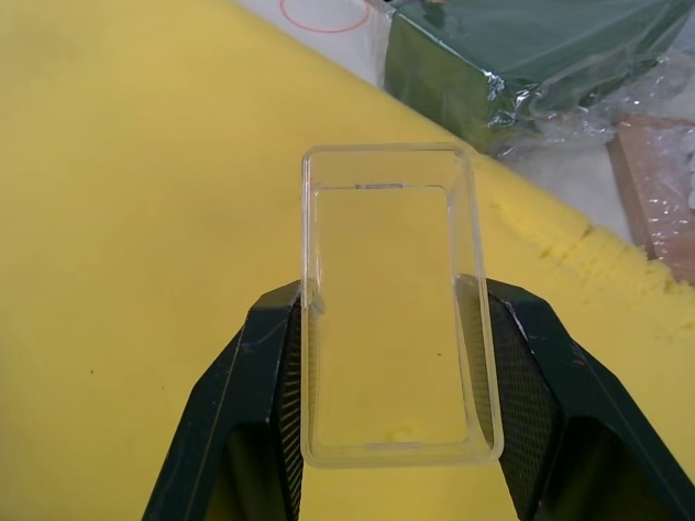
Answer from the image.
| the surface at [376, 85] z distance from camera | 27.8 centimetres |
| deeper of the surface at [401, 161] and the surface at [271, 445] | the surface at [401, 161] |
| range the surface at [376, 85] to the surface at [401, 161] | 19.9 centimetres |
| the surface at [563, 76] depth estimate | 22.2 centimetres |
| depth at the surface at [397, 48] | 24.5 centimetres |
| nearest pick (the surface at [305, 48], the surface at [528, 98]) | the surface at [528, 98] |
